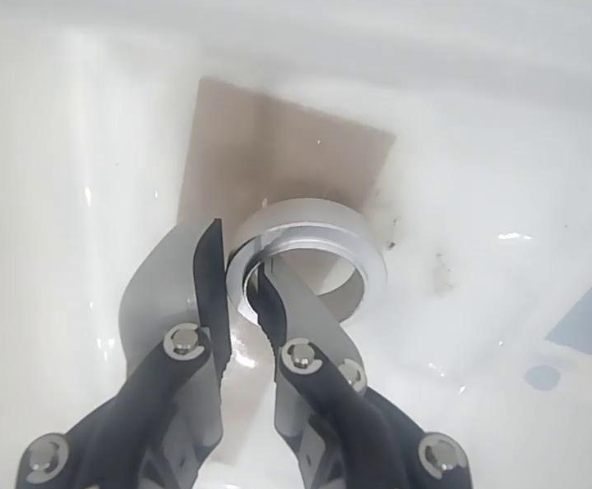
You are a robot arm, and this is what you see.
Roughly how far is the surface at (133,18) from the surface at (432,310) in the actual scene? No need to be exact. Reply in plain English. It's about 0.15 m.
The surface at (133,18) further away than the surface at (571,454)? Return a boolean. False
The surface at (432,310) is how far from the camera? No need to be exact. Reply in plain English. 0.16 m or so.
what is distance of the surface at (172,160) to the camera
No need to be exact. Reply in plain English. Its depth is about 0.13 m.
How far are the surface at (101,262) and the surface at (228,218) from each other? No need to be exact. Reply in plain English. approx 0.06 m
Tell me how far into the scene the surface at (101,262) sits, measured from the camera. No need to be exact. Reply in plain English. The depth is 0.15 m.
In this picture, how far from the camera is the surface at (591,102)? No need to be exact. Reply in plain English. 0.12 m or so.
